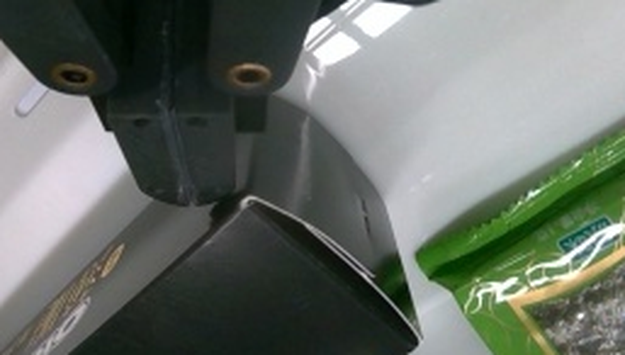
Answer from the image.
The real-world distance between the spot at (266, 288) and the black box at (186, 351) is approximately 2.1 centimeters.
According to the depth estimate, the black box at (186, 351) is 9.1 centimeters from the camera.
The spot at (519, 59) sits 13.7 centimeters from the camera.
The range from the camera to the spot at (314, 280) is 8.3 centimeters.
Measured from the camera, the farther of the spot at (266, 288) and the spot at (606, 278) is the spot at (606, 278).
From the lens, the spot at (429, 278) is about 16.3 centimeters away.
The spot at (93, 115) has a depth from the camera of 14.0 centimeters.
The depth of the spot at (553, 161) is 15.1 centimeters.
